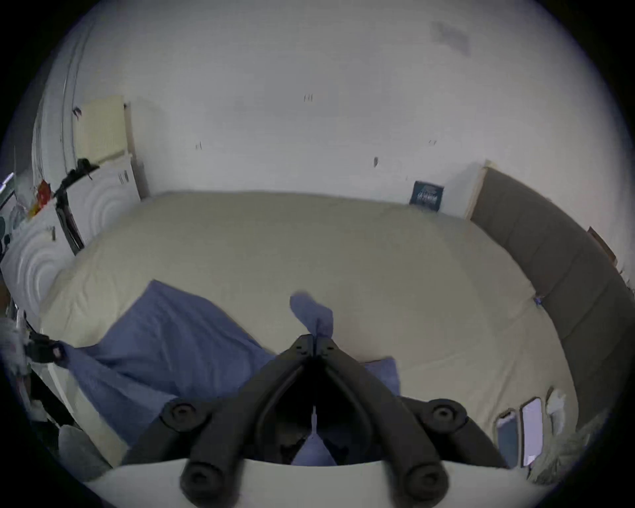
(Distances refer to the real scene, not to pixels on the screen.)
distance from the spot at pixel (388, 148) to the spot at pixel (332, 111)?

Approximately 31.1cm.

distance from the spot at pixel (426, 219) to the spot at pixel (395, 215)?

Approximately 17.2cm.

distance from the spot at pixel (453, 169) to the spot at pixel (471, 298)?

Approximately 72.8cm.

Is it the spot at pixel (471, 298) or the spot at pixel (395, 215) that's farther from the camera?

The spot at pixel (395, 215), by depth.

Say the depth of the spot at pixel (332, 111).

The depth is 69.3cm.

Work out how far the spot at pixel (426, 219) is from the camera's viewpoint.

Its depth is about 79.2cm.

distance camera the spot at pixel (453, 169)

Depth: 74.3cm.

